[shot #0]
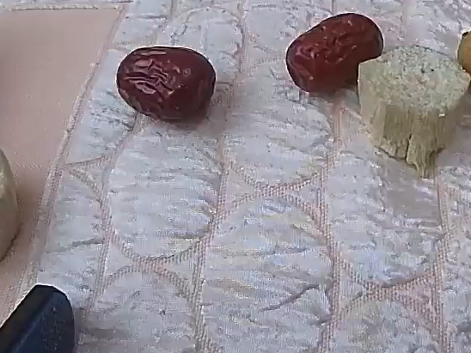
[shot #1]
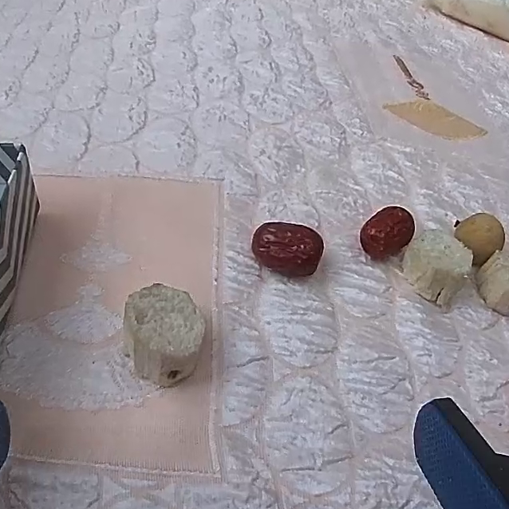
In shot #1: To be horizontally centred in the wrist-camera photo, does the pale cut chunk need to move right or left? right
